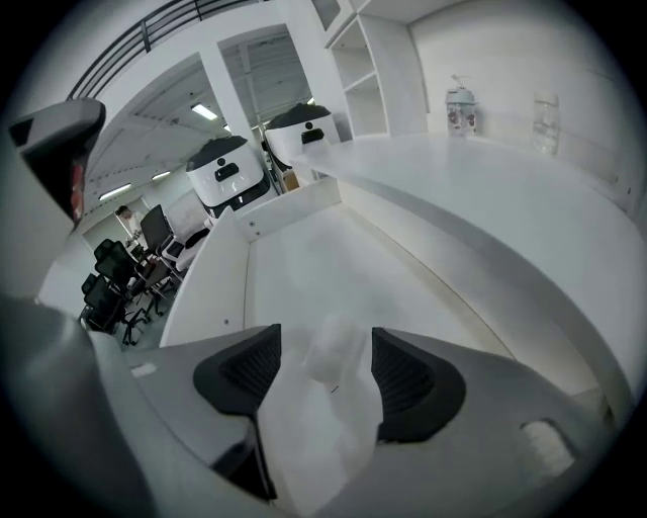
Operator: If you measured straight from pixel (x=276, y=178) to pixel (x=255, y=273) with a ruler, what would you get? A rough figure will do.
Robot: 1159 mm
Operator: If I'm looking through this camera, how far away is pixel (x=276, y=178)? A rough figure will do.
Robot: 1184 mm
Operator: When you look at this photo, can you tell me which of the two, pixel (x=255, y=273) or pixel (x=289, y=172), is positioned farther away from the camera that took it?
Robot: Pixel (x=289, y=172)
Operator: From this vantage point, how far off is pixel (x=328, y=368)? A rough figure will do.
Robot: 140 mm
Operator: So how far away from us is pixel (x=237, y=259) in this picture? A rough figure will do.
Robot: 278 mm
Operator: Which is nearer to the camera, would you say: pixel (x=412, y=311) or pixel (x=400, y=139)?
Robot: Pixel (x=412, y=311)
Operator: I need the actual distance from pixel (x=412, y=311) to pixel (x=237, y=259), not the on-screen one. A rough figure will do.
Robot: 308 mm
